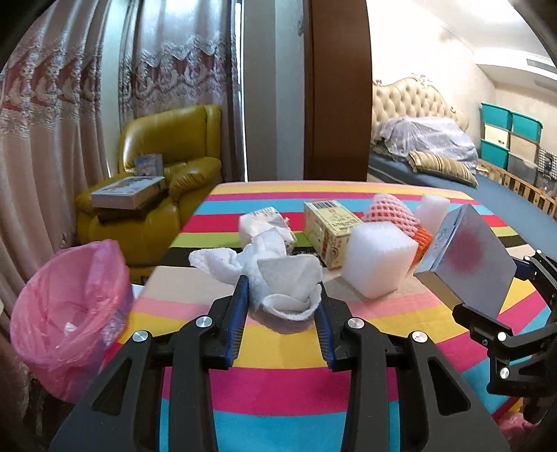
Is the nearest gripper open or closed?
Partly open, fingers apart
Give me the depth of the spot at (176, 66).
As far as I can tell, the spot at (176, 66) is 124.1 cm from the camera.
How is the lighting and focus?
The scene is brightly lit and mostly in clear focus.
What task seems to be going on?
Robot grippers seem to be clearing assorted items off a striped table.
